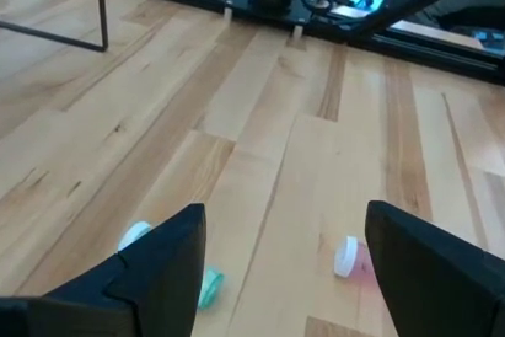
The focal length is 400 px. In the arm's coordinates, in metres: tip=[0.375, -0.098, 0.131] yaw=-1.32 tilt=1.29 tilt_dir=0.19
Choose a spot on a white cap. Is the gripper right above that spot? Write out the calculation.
White cap: at (345, 257)
Where the gripper would land: below the image
Error right in the image ≈ 0.075 m
Error up in the image ≈ 0.088 m
Image right, in the arm's axes = (cos(yaw), sin(yaw)) = (cos(-1.32), sin(-1.32)) = (0.248, -0.969)
Image up, in the arm's axes = (-sin(yaw), cos(yaw)) = (0.969, 0.248)
Move = error right * image right + error up * image up = 0.075 * (0.248, -0.969) + 0.088 * (0.969, 0.248) = (0.104, -0.051) m
Goal = tip + move = (0.375, -0.098) + (0.104, -0.051) = (0.479, -0.149) m
Length of the move = sqrt(0.104^2 + (-0.051)^2) = 0.116 m
Lined up (within 0.02 m)? 0.116 >= 0.02, so no
